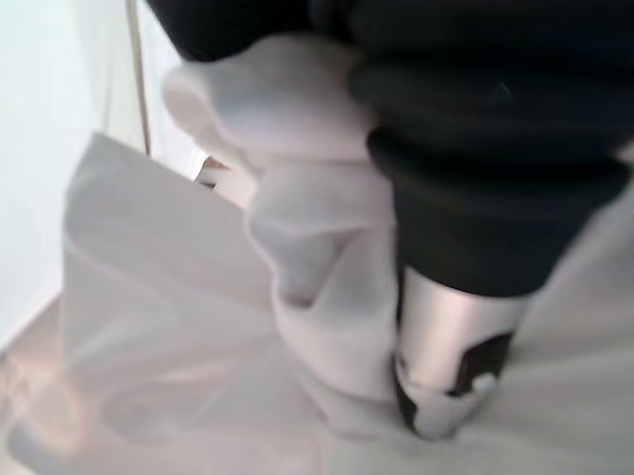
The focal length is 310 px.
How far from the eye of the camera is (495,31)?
0.047 meters

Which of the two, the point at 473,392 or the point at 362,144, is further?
the point at 473,392

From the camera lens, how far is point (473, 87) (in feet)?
0.167

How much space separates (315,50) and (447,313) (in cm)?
7.0

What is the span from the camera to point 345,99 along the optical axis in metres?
0.067

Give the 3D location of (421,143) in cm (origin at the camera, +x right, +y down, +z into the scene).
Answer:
(2.0, -2.2, 6.2)

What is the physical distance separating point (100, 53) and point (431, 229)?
0.849 metres

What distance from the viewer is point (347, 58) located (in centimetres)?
6.5

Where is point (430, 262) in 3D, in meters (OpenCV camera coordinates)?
(0.027, 0.002, 0.076)

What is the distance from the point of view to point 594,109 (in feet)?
0.161

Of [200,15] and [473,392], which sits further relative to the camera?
[473,392]

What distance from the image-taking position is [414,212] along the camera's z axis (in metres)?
0.070

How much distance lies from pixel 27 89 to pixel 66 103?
91 millimetres

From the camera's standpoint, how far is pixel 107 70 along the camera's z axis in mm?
668

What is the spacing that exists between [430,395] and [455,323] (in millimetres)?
32

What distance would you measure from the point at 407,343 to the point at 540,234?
46 mm

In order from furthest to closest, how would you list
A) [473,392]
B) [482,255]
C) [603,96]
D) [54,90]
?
[54,90] → [473,392] → [482,255] → [603,96]

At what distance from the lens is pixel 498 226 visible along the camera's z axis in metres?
0.065

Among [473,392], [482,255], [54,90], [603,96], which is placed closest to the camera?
[603,96]

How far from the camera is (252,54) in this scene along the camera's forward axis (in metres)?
0.069

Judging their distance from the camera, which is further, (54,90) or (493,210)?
(54,90)

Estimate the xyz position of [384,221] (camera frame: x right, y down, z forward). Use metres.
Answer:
(0.016, -0.009, 0.078)

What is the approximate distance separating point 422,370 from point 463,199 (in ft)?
0.190
